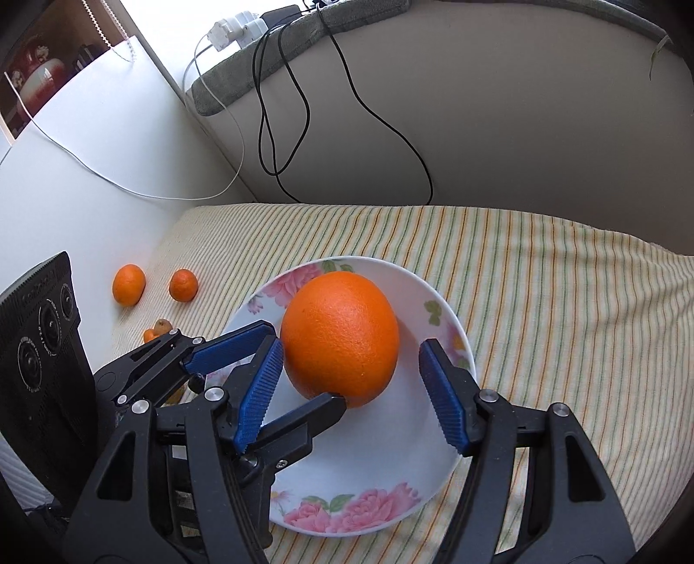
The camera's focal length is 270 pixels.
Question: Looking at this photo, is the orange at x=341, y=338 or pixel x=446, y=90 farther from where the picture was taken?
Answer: pixel x=446, y=90

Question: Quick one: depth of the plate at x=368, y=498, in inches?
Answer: 4.0

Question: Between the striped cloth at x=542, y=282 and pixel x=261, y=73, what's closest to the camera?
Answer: striped cloth at x=542, y=282

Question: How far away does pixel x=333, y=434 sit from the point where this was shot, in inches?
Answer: 5.7

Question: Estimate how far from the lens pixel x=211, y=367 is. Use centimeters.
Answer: 13.7

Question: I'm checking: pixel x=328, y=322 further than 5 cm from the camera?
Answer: yep

